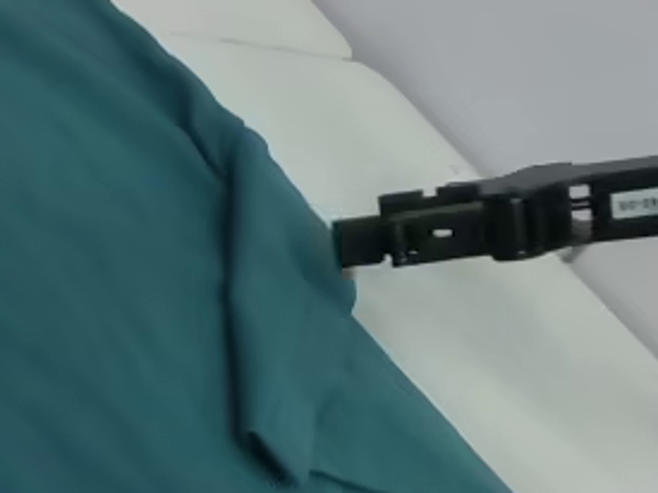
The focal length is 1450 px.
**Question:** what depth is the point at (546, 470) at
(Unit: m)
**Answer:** 0.623

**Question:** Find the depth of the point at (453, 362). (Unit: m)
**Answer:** 0.643

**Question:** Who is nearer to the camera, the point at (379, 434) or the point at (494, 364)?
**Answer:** point at (379, 434)

